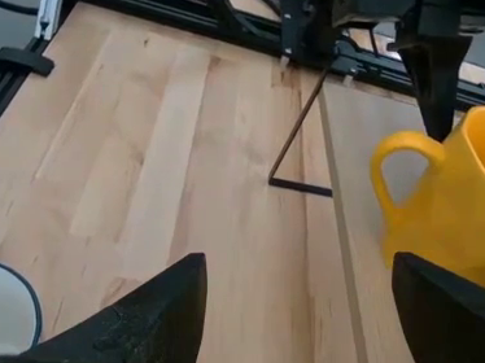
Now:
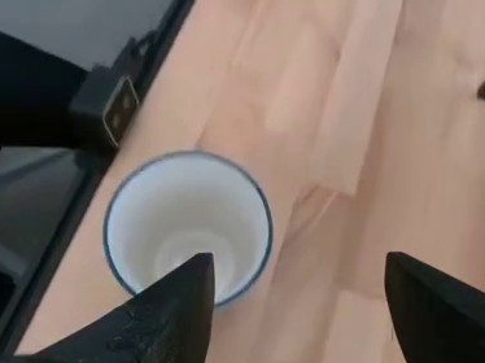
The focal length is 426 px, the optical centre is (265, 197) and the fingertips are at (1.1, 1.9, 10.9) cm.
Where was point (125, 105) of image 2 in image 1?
out of view
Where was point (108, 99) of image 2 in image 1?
out of view
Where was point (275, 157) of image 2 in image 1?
[81, 258]
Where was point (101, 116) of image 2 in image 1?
out of view
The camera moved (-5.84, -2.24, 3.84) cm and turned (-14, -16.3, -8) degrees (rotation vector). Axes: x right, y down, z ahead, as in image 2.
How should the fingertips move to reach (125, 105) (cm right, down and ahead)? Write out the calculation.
Match in image 1: out of view, so can't triangulate
Estimated depth: about 32.1 cm
Right of the camera = (x - centre x) * depth / focal length = (125 - 265) * 32.1 / 426 = -10.5 cm
Down from the camera = (y - centre y) * depth / focal length = (105 - 197) * 32.1 / 426 = -6.9 cm
Offset = (right, down, depth) - fingertips = (-10.5, -6.9, 32.1) - (1.1, 1.9, 10.9) = (-11.6, -8.8, 21.2) cm
Would the fingertips close on that exact spot? no
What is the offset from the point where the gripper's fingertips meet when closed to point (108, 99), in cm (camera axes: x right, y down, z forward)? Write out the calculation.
Match in image 1: out of view, so can't triangulate
Estimated depth: about 29.8 cm
Right of the camera = (x - centre x) * depth / focal length = (108 - 265) * 29.8 / 426 = -11.0 cm
Down from the camera = (y - centre y) * depth / focal length = (99 - 197) * 29.8 / 426 = -6.9 cm
Offset = (right, down, depth) - fingertips = (-11.0, -6.9, 29.8) - (1.1, 1.9, 10.9) = (-12.1, -8.8, 18.9) cm
Would the fingertips close on that exact spot? no
